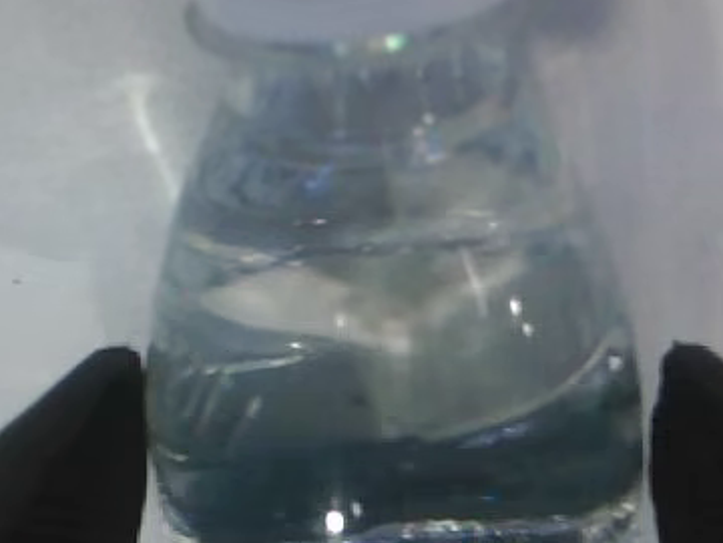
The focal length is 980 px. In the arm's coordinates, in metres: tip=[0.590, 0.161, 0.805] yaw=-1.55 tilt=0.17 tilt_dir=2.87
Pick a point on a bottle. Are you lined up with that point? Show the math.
Bottle: at (396, 387)
Spot straight below the gripper: (402, 420)
Error right in the picture ≈ -0.001 m
Error up in the picture ≈ 0.009 m
Picture right, in the arm's axes = (cos(yaw), sin(yaw)) = (cos(-1.55), sin(-1.55)) = (0.021, -1.000)
Picture up, in the arm's axes = (-sin(yaw), cos(yaw)) = (1.000, 0.021)
Move = error right × picture right + error up × picture up = -0.001 × (0.021, -1.000) + 0.009 × (1.000, 0.021) = (0.009, 0.001) m
Goal = tip + move = (0.590, 0.161) + (0.009, 0.001) = (0.599, 0.162) m
Length of the move = √(0.009² + 0.001²) = 0.009 m
Lined up (within 0.02 m)? 0.009 < 0.02, so yes
